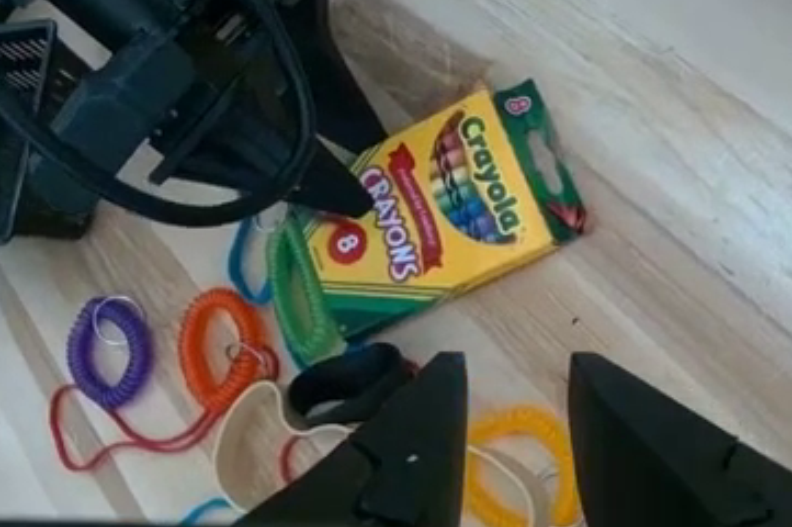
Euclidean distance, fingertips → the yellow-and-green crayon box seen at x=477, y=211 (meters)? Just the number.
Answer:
0.176
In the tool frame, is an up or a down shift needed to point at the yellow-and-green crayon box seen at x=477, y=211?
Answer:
down
